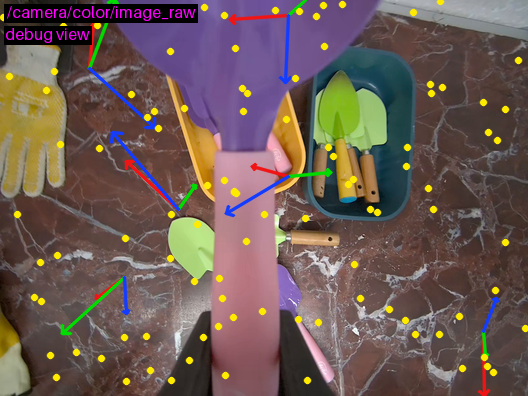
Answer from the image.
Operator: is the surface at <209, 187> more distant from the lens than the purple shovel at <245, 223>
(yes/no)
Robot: yes
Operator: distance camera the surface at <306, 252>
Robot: about 0.408 metres
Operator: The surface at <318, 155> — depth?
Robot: about 0.386 metres
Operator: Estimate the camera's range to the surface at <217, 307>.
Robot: about 0.068 metres
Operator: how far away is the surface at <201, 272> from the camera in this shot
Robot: about 0.367 metres
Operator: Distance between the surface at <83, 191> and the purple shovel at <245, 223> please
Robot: about 0.404 metres
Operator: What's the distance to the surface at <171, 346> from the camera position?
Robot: about 0.368 metres
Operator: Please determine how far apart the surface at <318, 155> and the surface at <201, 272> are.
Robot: about 0.273 metres
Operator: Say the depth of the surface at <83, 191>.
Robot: about 0.344 metres
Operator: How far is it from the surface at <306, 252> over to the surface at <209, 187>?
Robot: about 0.205 metres
